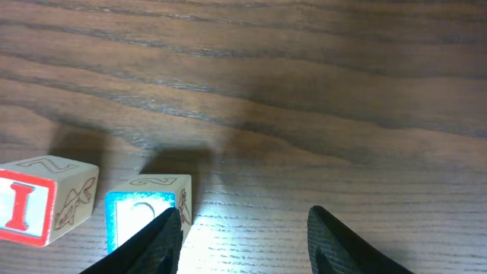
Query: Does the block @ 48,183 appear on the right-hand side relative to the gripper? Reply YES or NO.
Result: NO
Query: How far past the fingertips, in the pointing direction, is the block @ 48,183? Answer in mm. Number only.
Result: 12
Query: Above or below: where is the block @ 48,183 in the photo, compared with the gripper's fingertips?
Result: above
